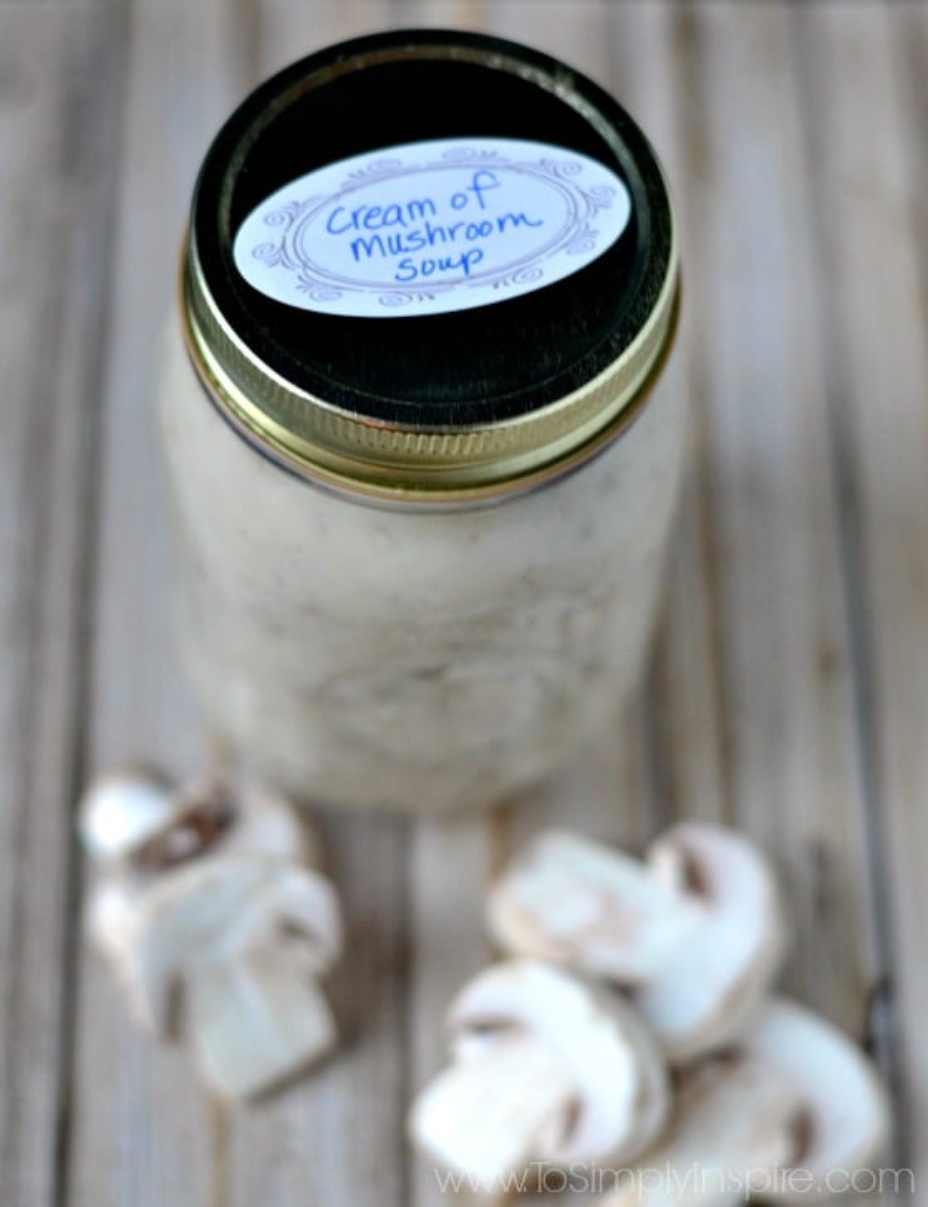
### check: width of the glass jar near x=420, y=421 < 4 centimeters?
no

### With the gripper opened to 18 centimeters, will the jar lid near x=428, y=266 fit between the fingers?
yes

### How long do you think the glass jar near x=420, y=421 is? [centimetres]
around 11.7 centimeters

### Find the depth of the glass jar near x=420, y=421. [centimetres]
The camera is 33.4 centimeters from the glass jar near x=420, y=421.

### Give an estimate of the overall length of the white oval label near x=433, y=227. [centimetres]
That's around 5.9 centimeters.

